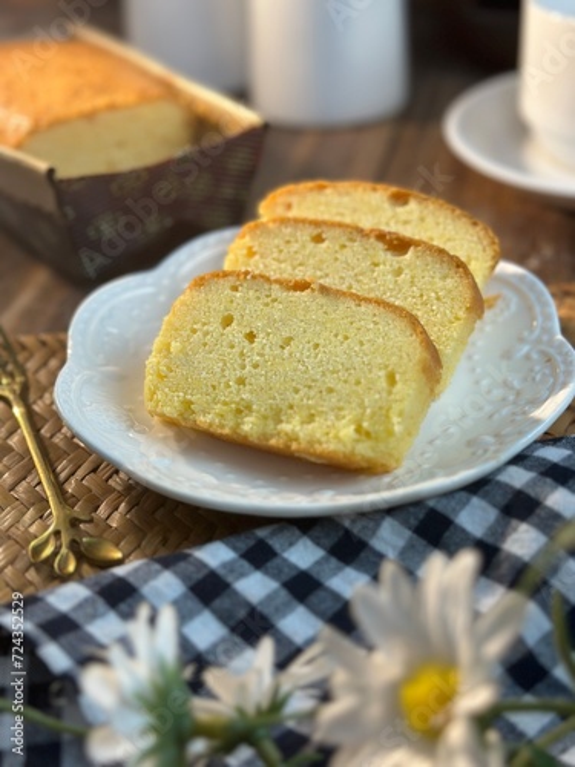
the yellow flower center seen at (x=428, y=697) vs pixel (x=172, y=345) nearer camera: The yellow flower center seen at (x=428, y=697)
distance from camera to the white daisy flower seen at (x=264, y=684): 39 cm
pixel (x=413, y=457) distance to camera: 51 cm
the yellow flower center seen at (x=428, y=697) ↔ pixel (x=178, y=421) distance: 17 cm
